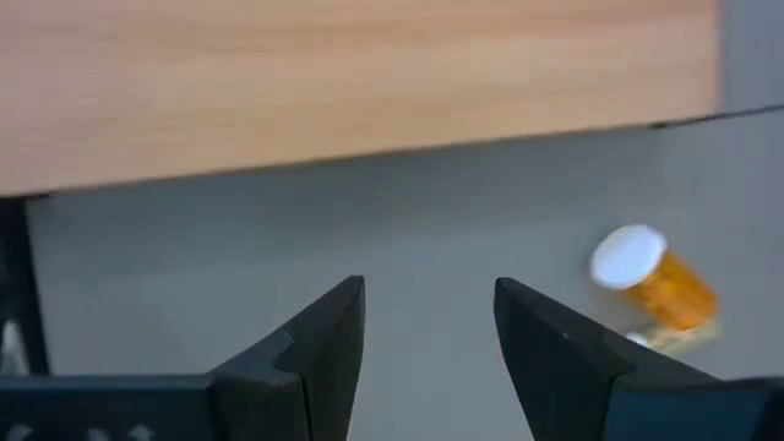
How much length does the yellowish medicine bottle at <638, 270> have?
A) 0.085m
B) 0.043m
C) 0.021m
A)
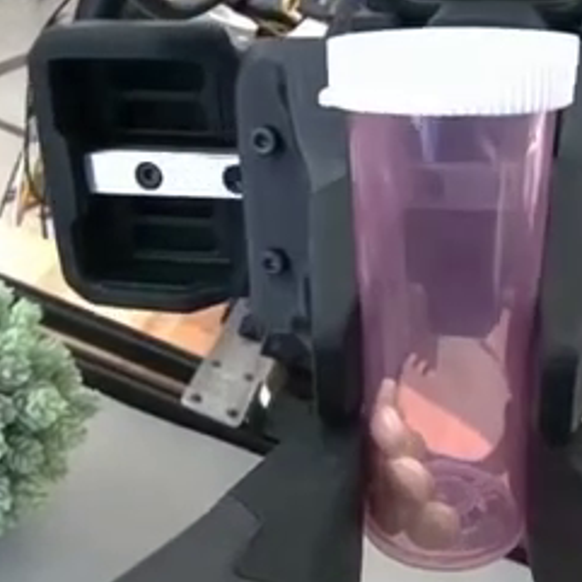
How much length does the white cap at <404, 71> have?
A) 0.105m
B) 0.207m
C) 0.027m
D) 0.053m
C)
